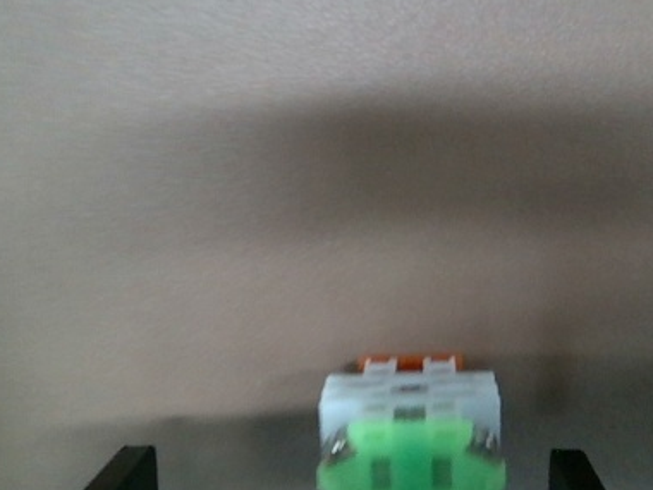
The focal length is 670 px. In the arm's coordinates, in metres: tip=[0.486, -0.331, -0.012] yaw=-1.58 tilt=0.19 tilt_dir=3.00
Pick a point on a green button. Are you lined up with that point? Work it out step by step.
Green button: at (413, 471)
Spot straight below the gripper: (355, 463)
Gap right in the picture: about 0.015 m
Gap up in the picture: about 0.020 m
Picture right, in the arm's axes = (cos(yaw), sin(yaw)) = (cos(-1.58), sin(-1.58)) = (-0.009, -1.000)
Picture up, in the arm's axes = (-sin(yaw), cos(yaw)) = (1.000, -0.009)
Move = gap right * picture right + gap up * picture up = 0.015 * (-0.009, -1.000) + 0.020 * (1.000, -0.009) = (0.020, -0.015) m
New position = tip + move = (0.486, -0.331) + (0.020, -0.015) = (0.506, -0.346) m
Length of the move = sqrt(0.020^2 + (-0.015)^2) = 0.025 m
Lined up (within 0.02 m)? 0.025 >= 0.02, so no
